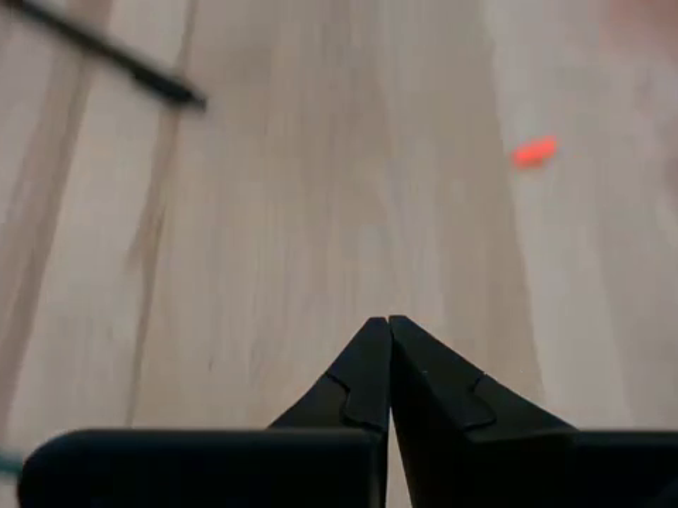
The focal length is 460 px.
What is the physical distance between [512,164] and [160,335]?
21.2 cm

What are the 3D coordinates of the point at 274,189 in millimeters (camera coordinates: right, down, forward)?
(-33, -33, 236)

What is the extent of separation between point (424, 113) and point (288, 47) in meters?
0.090

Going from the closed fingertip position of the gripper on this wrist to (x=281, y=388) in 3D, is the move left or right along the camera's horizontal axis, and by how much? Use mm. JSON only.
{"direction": "left", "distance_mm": 36}

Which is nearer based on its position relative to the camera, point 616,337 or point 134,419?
point 134,419

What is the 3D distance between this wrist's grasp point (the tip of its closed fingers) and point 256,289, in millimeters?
117

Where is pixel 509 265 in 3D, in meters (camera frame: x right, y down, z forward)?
(0.091, 0.006, 0.243)

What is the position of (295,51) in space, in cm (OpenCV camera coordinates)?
(-2.6, -12.1, 27.2)

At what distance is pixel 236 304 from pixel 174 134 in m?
0.097

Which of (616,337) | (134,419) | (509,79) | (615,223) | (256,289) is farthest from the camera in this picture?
(509,79)

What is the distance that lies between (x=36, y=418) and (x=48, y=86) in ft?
0.541

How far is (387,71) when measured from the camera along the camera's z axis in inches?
10.96

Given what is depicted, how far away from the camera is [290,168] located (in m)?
0.242

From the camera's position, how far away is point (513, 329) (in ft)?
0.753

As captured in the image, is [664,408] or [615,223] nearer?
[664,408]

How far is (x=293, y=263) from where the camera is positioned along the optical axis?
223mm

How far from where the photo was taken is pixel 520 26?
313 mm

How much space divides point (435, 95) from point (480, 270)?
0.113 m

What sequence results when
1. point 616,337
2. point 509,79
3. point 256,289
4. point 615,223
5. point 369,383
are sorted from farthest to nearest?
point 509,79, point 615,223, point 616,337, point 256,289, point 369,383

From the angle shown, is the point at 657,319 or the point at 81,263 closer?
the point at 81,263

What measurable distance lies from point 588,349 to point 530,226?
71mm

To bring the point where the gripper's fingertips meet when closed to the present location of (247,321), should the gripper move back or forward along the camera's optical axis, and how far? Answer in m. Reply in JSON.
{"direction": "forward", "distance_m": 0.100}

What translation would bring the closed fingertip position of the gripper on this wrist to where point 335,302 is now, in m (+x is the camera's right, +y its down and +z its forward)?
(-0.013, 0.004, 0.111)

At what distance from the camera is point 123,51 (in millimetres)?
245

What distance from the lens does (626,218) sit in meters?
0.268

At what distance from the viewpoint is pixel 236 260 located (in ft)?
0.719

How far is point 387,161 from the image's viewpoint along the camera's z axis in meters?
0.254
